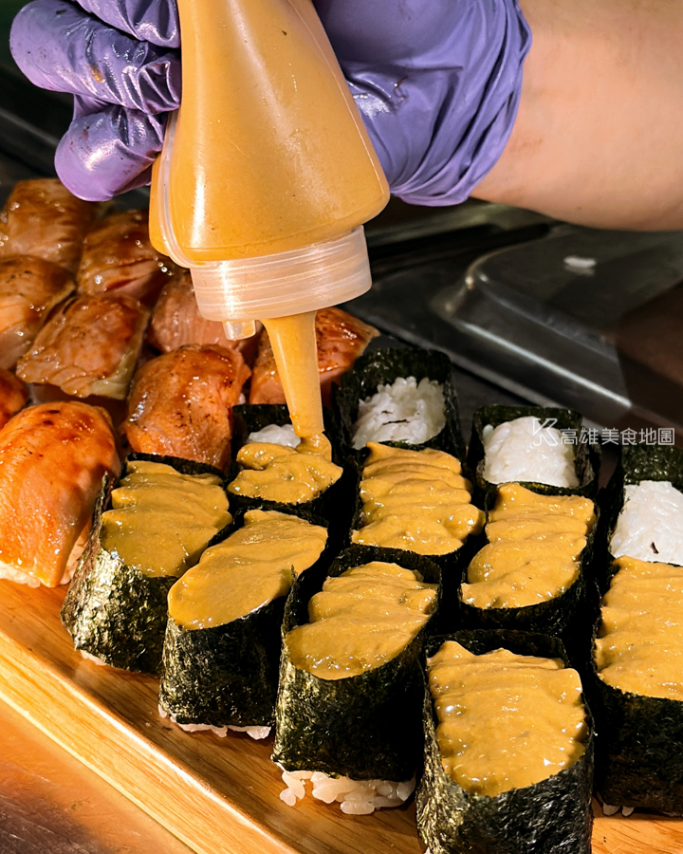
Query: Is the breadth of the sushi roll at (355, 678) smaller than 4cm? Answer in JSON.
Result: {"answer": true}
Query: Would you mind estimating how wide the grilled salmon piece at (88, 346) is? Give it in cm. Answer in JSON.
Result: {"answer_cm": 3.3}
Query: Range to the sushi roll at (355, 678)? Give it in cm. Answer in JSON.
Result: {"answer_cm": 26.1}
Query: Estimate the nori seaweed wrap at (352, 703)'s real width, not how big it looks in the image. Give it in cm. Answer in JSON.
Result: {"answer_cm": 3.0}
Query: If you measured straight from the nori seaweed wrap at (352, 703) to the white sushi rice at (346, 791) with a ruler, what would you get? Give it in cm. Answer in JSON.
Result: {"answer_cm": 2.4}
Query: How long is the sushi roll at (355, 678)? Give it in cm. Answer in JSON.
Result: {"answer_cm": 5.5}
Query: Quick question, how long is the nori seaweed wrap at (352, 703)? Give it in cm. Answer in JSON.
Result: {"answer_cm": 4.8}
